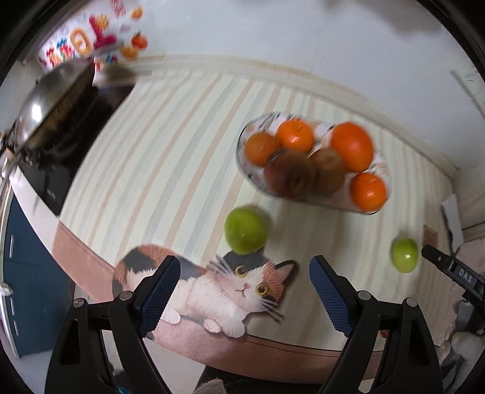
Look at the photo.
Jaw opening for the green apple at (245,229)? About 2.0 inches, judging by the image.
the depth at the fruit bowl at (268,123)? 11.6 inches or so.
